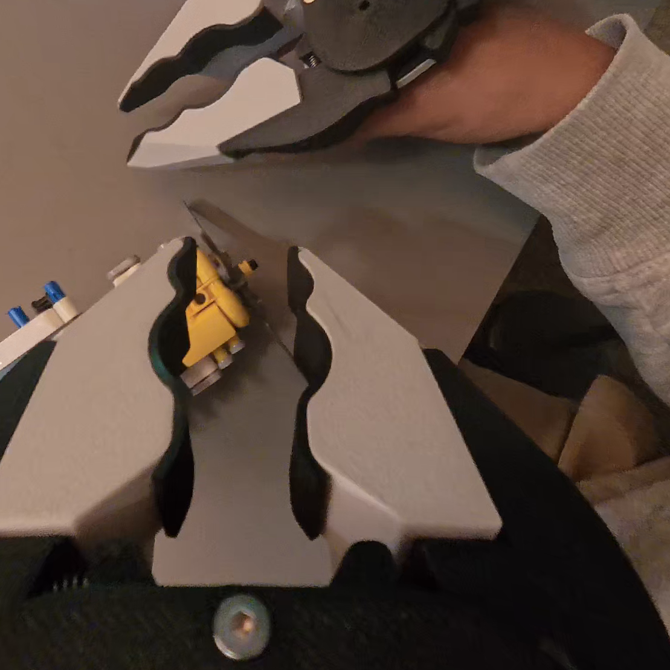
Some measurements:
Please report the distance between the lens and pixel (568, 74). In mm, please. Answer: ~193 millimeters
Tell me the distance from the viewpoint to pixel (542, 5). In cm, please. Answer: ~32.3 centimeters
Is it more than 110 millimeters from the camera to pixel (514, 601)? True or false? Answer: false
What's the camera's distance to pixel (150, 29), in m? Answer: ~0.257 meters
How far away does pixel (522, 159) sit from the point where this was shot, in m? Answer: ~0.208 meters
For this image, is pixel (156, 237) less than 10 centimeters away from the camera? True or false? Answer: false
